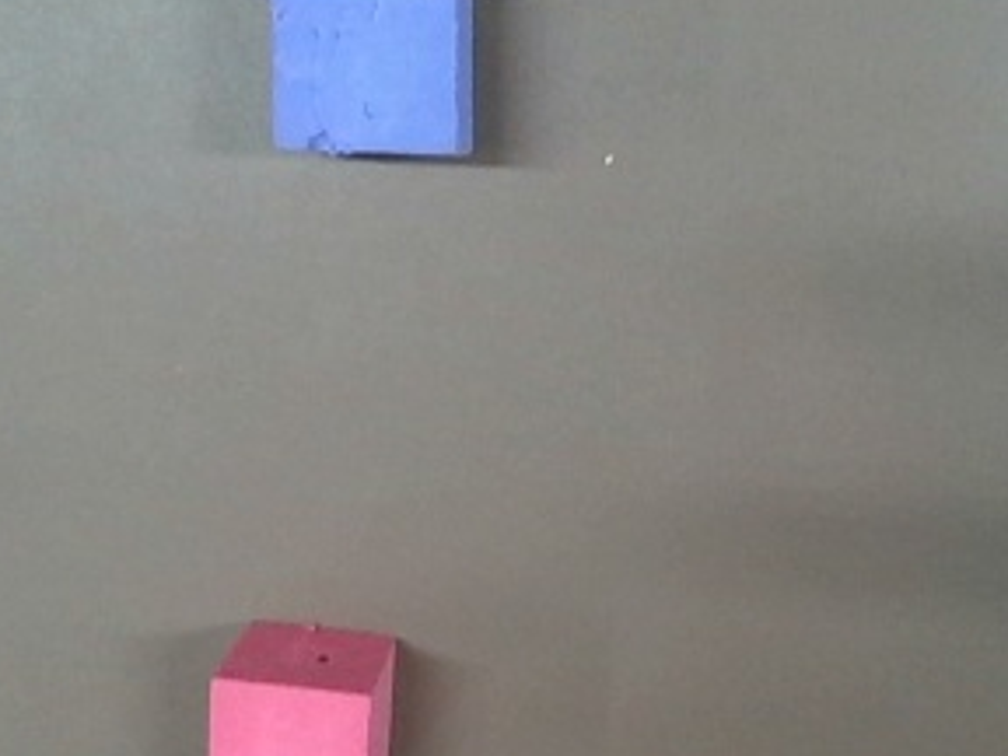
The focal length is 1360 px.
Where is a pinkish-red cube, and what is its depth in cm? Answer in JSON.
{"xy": [302, 694], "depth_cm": 49.8}
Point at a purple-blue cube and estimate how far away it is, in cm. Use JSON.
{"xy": [365, 36], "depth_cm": 44.0}
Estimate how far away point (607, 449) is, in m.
0.53
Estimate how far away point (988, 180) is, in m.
0.50
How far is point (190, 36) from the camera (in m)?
0.50
